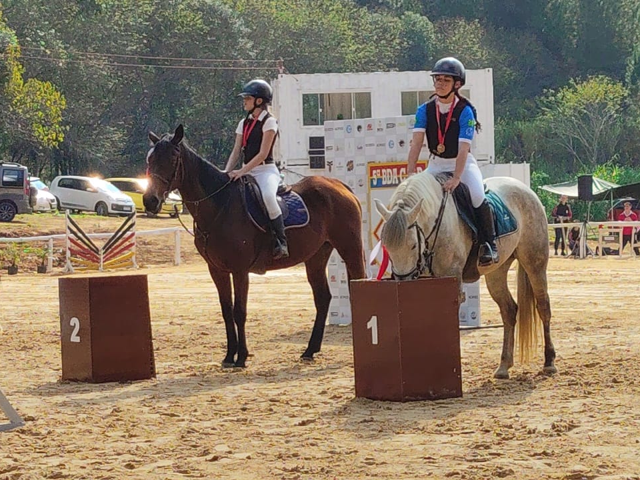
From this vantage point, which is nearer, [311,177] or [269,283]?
[311,177]

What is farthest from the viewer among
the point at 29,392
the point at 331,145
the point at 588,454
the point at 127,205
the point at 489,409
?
the point at 127,205

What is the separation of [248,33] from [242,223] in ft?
219

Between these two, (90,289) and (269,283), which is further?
(269,283)

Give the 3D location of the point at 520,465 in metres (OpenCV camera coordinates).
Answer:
(1.14, 1.28, 6.73)

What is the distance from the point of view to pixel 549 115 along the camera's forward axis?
7684 centimetres

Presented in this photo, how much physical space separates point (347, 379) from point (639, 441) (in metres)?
3.94

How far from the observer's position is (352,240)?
42.8 ft

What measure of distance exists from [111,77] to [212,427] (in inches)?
2546

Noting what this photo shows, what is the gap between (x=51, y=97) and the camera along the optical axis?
176 ft

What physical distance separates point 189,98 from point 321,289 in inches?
2442

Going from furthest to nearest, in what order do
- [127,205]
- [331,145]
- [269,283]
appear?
[127,205], [269,283], [331,145]

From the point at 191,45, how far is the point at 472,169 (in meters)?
65.7

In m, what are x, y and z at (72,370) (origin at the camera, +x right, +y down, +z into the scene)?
(-2.33, 1.22, 11.26)

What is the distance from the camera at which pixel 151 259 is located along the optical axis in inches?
1322

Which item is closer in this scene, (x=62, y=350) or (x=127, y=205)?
(x=62, y=350)

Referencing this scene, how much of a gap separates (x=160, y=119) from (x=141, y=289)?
65125 mm

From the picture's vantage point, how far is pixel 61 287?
11.4 m

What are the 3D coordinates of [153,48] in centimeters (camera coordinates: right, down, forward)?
(-1042, -1196, 7466)

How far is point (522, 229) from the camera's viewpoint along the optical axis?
35.7ft

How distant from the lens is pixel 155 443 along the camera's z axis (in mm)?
7838

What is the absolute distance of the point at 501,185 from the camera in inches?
429

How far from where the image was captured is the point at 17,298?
22085mm
